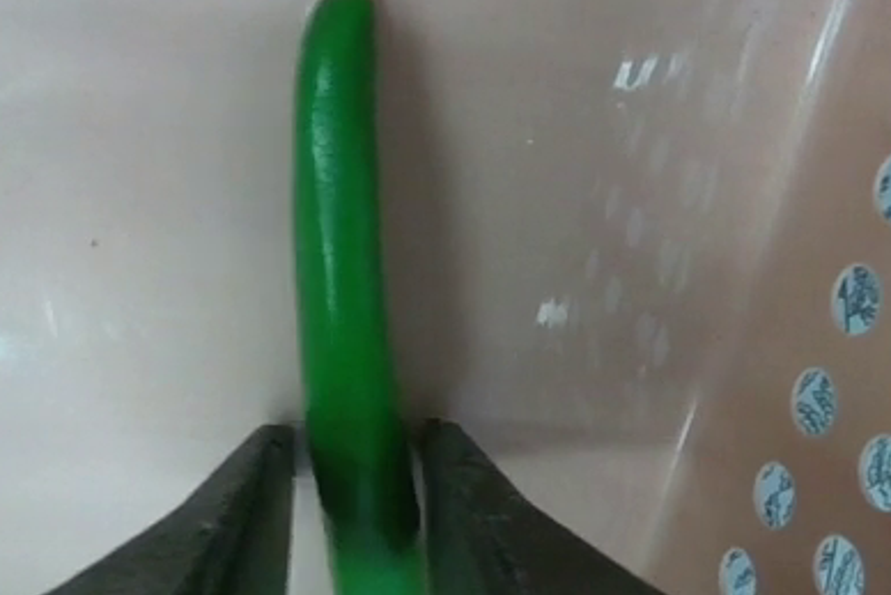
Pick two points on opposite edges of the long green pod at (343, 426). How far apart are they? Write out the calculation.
Real span ≈ 1.3 cm
Endpoints: (309, 430), (403, 421)
Span in pixels = √((403 - 309)² + (430 - 421)²) = 94 px
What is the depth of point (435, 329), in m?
0.144
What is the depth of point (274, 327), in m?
0.141
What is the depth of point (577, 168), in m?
0.135
